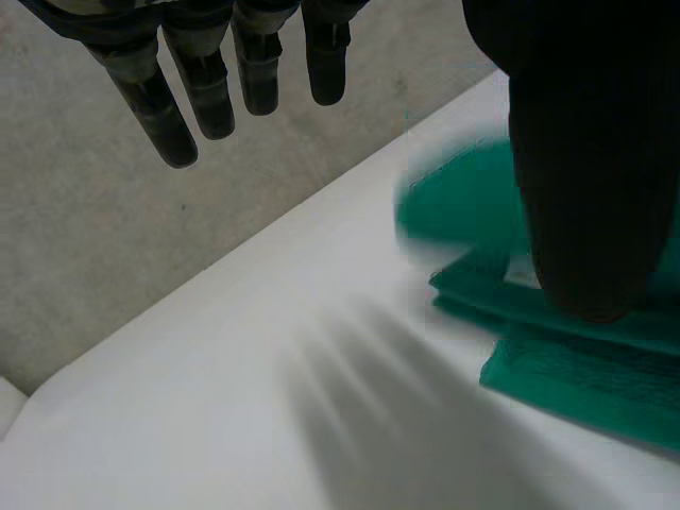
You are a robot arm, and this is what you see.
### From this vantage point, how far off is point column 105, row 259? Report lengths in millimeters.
That's 629mm.

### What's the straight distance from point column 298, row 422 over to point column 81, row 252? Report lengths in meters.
Best guess: 0.50m.

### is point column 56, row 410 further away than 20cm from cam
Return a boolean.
true

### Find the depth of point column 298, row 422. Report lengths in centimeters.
Roughly 28cm from the viewpoint.

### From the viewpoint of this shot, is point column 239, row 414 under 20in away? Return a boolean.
true

